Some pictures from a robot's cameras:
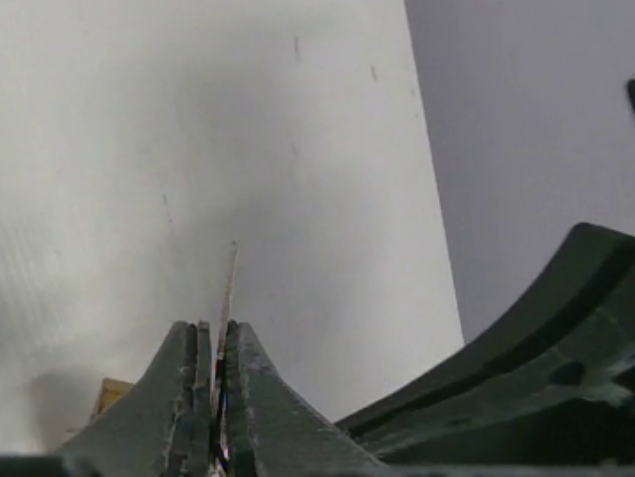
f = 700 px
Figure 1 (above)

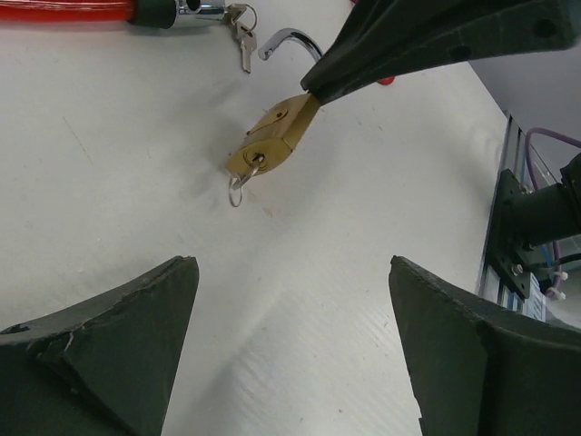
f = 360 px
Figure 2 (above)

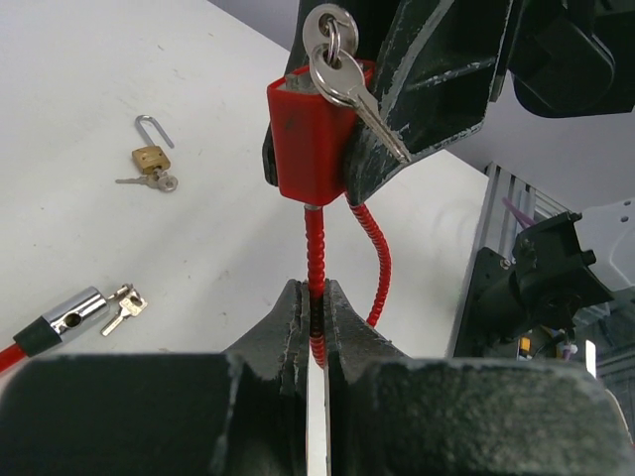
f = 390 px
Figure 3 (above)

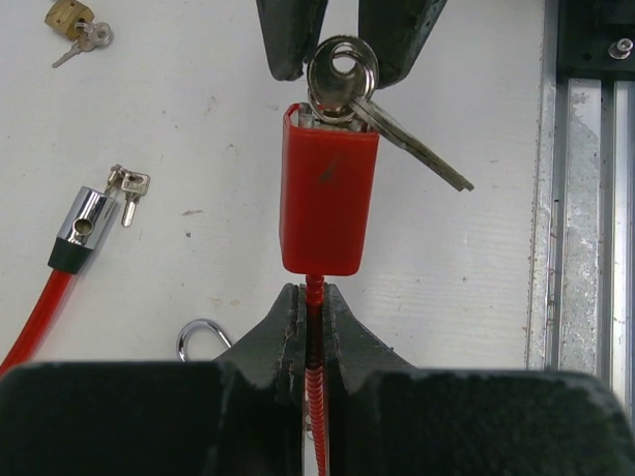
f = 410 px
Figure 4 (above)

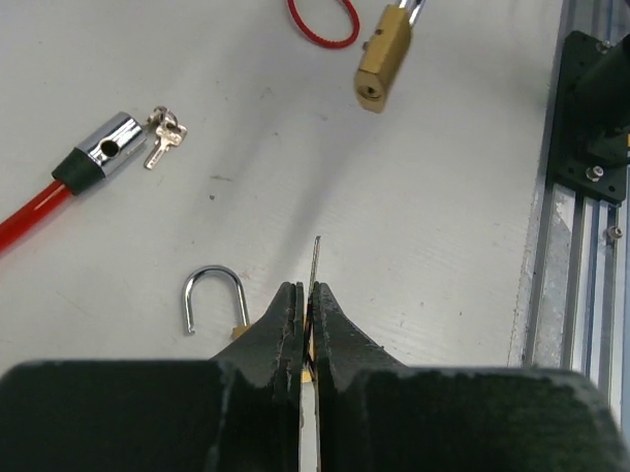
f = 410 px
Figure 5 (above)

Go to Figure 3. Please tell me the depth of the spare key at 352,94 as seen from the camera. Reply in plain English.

Roughly 9.2 centimetres from the viewpoint.

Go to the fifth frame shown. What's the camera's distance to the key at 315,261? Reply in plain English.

It's about 27.2 centimetres away.

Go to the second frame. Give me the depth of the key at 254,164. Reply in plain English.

Around 18.2 centimetres.

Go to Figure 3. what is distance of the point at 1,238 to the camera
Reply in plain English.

The depth is 31.9 centimetres.

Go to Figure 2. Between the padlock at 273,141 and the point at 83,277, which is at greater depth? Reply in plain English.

Looks like the padlock at 273,141.

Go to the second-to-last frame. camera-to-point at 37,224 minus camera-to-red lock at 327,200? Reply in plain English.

The gap is 22.5 centimetres.

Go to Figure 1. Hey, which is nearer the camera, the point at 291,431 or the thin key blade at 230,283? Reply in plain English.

The nearer one is the point at 291,431.

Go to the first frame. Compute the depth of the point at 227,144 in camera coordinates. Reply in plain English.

Approximately 25.1 centimetres.

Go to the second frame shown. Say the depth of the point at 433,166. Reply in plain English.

36.5 centimetres, roughly.

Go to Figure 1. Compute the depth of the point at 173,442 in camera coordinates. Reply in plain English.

Roughly 8.0 centimetres from the viewpoint.

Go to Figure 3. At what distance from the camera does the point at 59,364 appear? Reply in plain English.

Looks like 3.4 centimetres.

